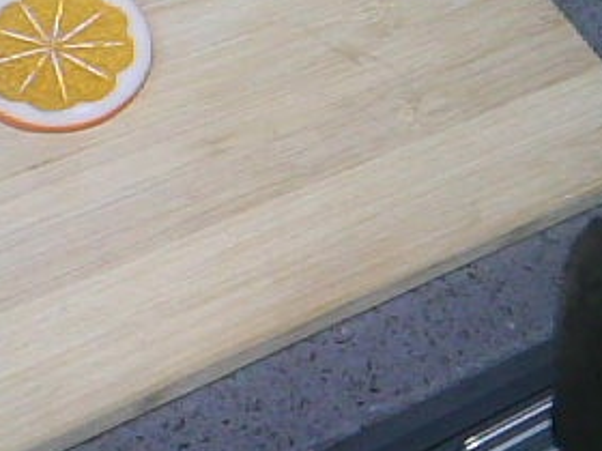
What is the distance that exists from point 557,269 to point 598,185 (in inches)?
1.11

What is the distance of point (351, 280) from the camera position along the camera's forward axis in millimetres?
292

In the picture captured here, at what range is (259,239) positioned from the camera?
29.3 centimetres

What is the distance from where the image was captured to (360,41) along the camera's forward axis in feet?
1.08

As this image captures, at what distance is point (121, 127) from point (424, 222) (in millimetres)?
91

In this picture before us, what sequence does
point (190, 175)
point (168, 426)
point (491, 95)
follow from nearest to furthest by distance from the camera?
point (168, 426) < point (190, 175) < point (491, 95)

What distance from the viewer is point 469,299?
1.000 ft

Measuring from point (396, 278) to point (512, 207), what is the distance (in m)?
0.04

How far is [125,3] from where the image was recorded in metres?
0.32

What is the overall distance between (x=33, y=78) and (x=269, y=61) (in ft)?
0.24

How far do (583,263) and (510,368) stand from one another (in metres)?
0.21

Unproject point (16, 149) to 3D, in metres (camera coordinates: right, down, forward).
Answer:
(-0.081, -0.021, 0.295)

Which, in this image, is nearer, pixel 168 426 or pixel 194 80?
pixel 168 426

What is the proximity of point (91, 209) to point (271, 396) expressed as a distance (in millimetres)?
70

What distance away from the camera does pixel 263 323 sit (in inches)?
11.13

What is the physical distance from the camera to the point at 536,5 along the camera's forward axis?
0.34 m

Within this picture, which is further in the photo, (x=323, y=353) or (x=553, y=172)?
(x=553, y=172)

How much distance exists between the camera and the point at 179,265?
0.939 ft

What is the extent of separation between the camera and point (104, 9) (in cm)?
31.8

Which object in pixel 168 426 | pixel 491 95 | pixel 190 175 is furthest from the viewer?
pixel 491 95

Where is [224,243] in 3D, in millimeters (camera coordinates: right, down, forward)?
(-21, 5, 291)

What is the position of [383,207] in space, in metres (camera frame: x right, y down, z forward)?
(0.024, -0.005, 0.303)
